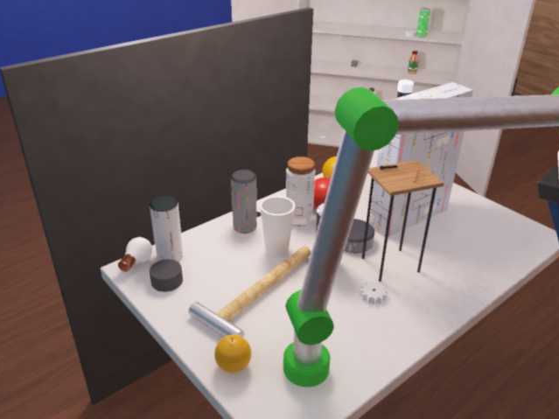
I need to know: is pixel 318,191 over 0.6 m from the camera? Reply YES or NO.
Answer: YES
What's the straight distance from pixel 386,113 over to pixel 534,336? A rough figure will do.
Answer: 1.64 m
How far does the camera sit from pixel 408,139? A rough figure will do.
Answer: 1.07 m
